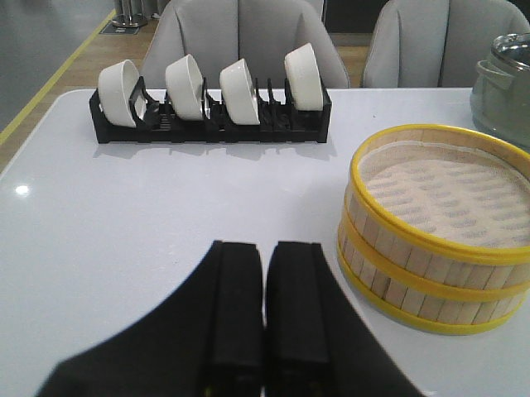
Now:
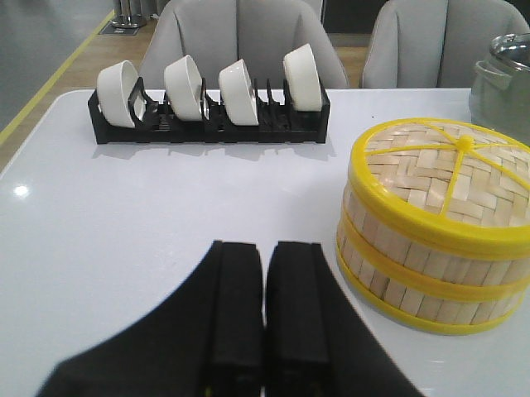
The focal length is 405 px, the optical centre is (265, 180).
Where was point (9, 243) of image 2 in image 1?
[10, 243]
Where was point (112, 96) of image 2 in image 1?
[113, 95]
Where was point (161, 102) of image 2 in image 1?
[162, 101]
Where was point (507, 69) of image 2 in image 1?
[509, 69]
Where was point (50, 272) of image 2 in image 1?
[51, 272]
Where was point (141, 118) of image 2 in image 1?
[142, 118]
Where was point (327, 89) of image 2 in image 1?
[328, 89]
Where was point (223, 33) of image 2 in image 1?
[224, 32]
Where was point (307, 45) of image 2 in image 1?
[308, 45]
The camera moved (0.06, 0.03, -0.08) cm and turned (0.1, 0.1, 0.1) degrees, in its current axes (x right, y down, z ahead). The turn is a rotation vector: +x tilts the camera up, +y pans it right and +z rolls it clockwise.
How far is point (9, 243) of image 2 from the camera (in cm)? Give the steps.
Match in image 1: (10, 243)
Lens distortion: small
With the camera's turn undone = (10, 243) rotated by (-0.1, -0.1, -0.1) degrees = (9, 244)
Shift in y = 244 − 243 = 1 px, too small to triangulate
Estimated depth ≈ 51.7 cm
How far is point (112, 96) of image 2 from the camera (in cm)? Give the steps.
Match in image 1: (113, 95)
Lens distortion: small
With the camera's turn undone = (113, 95) rotated by (-0.1, -0.1, -0.1) degrees = (112, 96)
Shift in x = 112 − 112 = 0 px, too small to triangulate
Estimated depth ≈ 66.6 cm
